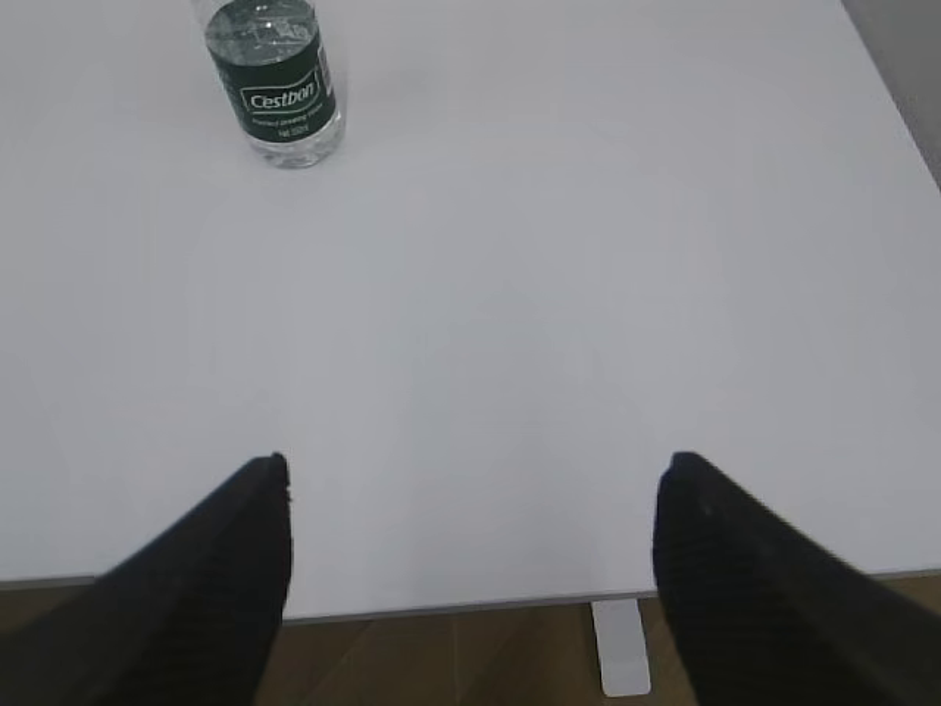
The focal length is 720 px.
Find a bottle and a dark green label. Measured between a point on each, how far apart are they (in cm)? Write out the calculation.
Bottle: pixel (262, 43), depth ~ 36.2 cm
Dark green label: pixel (283, 102), depth ~ 38.8 cm
Difference in the image plane ~ 2.1 cm
Depth difference = 38.8 - 36.2 = 2.6 cm
Total distance = sqrt(difference in the image plane**2 + depth difference**2) = sqrt(2.1**2 + 2.6**2) = 3.3 cm
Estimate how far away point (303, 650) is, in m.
1.023
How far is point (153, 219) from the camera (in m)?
0.419
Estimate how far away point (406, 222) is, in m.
0.416
